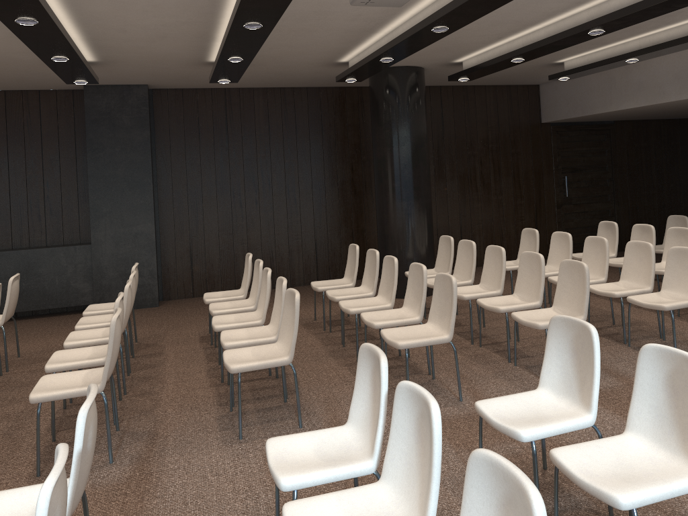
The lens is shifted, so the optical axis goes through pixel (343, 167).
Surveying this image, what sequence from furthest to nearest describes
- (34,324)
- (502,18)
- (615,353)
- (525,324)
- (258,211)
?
(258,211)
(34,324)
(502,18)
(615,353)
(525,324)

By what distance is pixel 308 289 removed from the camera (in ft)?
29.6

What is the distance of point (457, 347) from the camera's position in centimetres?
569

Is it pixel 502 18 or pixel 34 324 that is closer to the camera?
pixel 502 18

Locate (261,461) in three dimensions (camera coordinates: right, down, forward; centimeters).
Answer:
(-51, 180, 359)

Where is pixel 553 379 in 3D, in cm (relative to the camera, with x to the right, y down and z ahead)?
(114, 116, 322)

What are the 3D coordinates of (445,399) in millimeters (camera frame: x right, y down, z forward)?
(763, 1741, 4413)

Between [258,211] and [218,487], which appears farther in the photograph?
[258,211]

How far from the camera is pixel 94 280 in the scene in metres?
8.10

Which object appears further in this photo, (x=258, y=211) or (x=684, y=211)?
(x=684, y=211)

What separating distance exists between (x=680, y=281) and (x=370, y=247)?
198 inches

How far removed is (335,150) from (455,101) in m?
2.31

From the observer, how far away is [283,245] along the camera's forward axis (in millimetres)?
9244

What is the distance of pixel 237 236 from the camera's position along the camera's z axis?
9.05 meters

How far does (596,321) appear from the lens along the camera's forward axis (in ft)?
20.8

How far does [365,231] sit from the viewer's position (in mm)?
9631

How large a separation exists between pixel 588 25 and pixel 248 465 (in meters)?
4.55

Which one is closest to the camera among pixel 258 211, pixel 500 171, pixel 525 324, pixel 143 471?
pixel 143 471

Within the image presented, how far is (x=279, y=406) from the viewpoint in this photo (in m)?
4.45

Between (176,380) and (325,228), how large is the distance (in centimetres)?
453

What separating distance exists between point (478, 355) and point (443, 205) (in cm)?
477

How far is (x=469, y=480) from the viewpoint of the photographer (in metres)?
1.77

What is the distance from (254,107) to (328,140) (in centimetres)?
129
